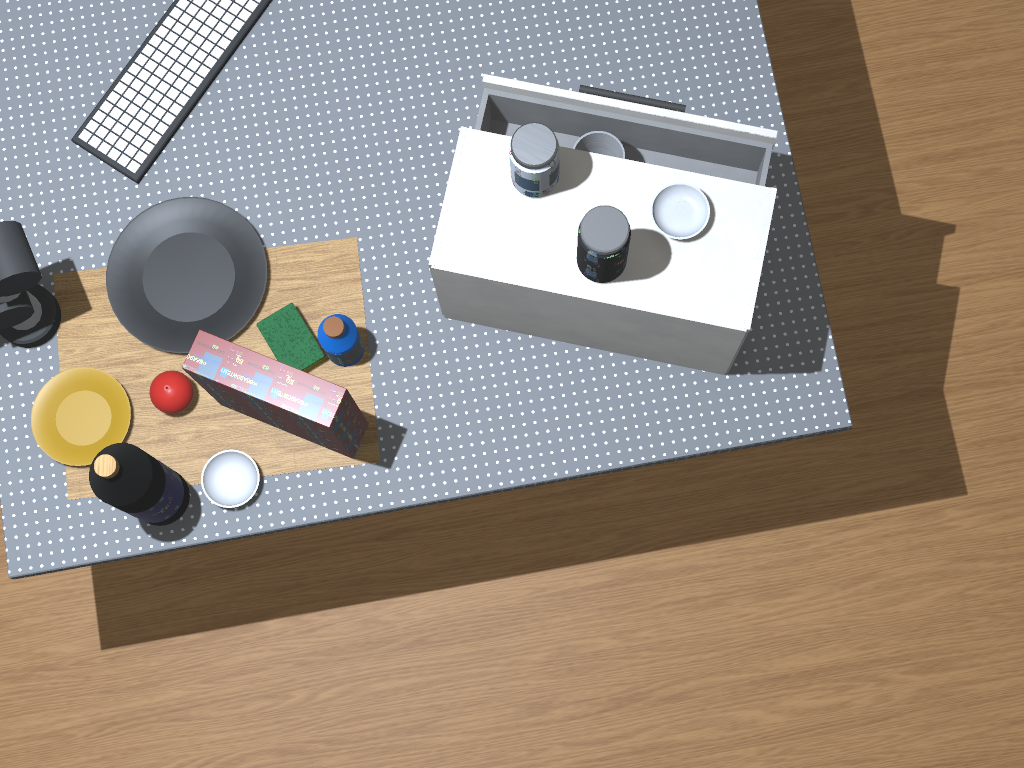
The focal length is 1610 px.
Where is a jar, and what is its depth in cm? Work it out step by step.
Location: (534, 159)
Edges: (510, 160), (558, 160)
Apparent span = 558 - 510 = 48 px
Actual span ≈ 6.3 cm
Distance = focal length × actual span / apparent span = 1610 × 6.3 / 48 = 211.3 cm
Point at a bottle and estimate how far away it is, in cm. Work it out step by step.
Location: (138, 484)
Edges: (125, 512), (153, 457)
Apparent span = √((153 - 125)² + (512 - 457)²) = 62 px
Actual span ≈ 8.6 cm
Distance = focal length × actual span / apparent span = 1610 × 8.6 / 62 = 223.3 cm
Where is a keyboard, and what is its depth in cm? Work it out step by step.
Location: (165, 82)
Edges: (139, 47), (203, 93)
Apparent span = √((203 - 139)² + (93 - 47)²) = 79 px
Actual span ≈ 13.0 cm
Distance = focal length × actual span / apparent span = 1610 × 13.0 / 79 = 264.9 cm
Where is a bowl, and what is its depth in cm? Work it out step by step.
Location: (680, 210)
Edges: (650, 210), (709, 210)
Apparent span = 709 - 650 = 59 px
Actual span ≈ 8.1 cm
Distance = focal length × actual span / apparent span = 1610 × 8.1 / 59 = 221.0 cm
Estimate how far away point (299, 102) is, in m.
2.57
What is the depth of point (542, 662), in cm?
300.7
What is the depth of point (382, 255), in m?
2.51
